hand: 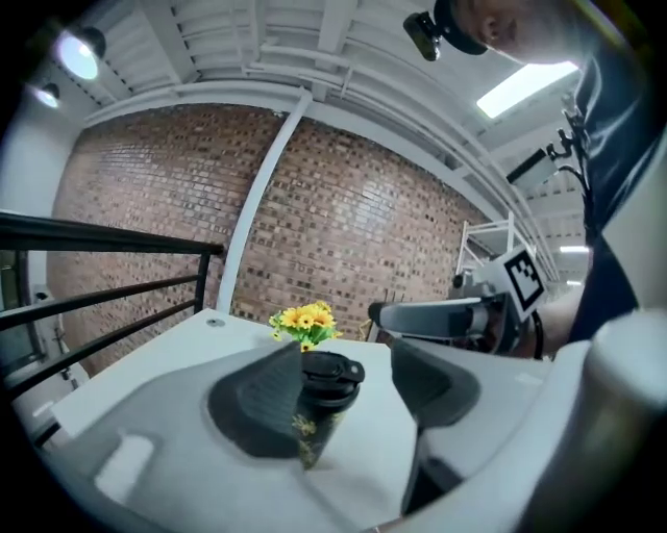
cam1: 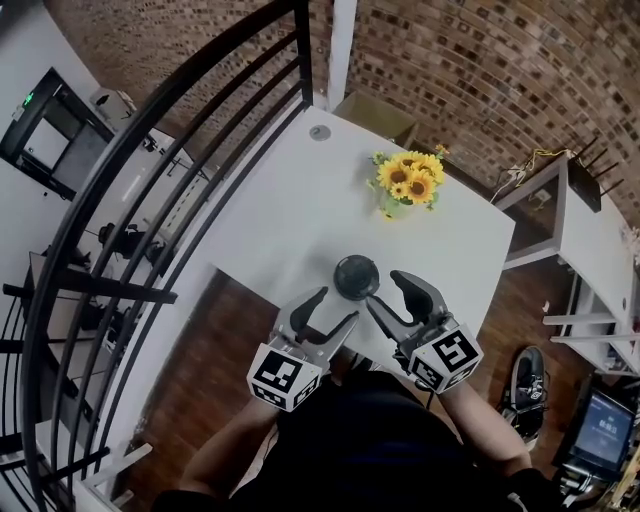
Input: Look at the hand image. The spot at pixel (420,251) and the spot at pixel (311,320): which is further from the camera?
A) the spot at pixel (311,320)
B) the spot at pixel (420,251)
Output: B
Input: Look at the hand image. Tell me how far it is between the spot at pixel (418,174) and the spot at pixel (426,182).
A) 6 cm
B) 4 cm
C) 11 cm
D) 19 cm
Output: C
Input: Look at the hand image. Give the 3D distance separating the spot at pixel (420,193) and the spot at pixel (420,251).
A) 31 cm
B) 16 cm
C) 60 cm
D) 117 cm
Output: C
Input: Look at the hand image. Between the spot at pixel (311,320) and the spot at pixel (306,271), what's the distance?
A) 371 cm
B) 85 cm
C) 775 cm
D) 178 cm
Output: B
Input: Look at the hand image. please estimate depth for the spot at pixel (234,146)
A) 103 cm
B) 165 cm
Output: A
